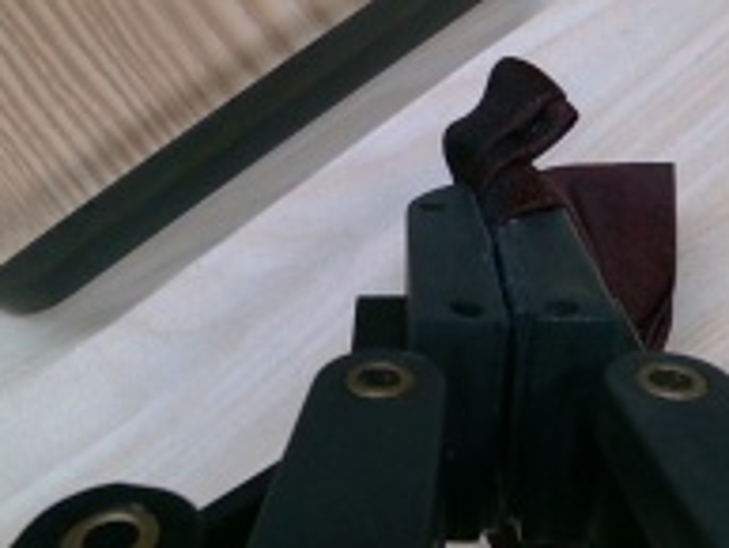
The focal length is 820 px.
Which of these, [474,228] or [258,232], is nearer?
[474,228]

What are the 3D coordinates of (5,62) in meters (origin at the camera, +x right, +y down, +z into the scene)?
(-0.103, -0.062, 0.244)

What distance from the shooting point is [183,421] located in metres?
0.21

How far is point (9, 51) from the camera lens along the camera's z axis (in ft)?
0.80

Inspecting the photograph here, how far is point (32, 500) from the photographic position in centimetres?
21.5

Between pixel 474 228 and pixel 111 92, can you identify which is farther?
pixel 111 92

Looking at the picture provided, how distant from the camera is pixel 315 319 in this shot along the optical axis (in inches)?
8.55

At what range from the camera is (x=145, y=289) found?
22.7cm

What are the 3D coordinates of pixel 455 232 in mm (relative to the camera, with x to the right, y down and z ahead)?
(12, -6, 110)

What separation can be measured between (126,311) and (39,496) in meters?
0.05

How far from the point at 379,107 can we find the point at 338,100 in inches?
0.47

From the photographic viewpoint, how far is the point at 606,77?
0.23m

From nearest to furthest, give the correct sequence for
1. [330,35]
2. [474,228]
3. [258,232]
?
[474,228], [330,35], [258,232]

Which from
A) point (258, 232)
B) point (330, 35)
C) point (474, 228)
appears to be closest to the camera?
point (474, 228)

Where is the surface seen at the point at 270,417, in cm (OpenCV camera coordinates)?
(-2.3, 3.6, 21.1)

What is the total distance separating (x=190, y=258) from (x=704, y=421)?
0.18m

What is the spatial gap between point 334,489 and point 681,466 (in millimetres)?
28

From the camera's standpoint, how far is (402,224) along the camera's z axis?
22.1 centimetres

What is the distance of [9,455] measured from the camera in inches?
8.63

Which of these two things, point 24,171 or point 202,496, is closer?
point 202,496

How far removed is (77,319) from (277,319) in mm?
55

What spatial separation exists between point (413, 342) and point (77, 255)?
0.496 feet

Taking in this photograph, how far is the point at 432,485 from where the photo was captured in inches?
2.50
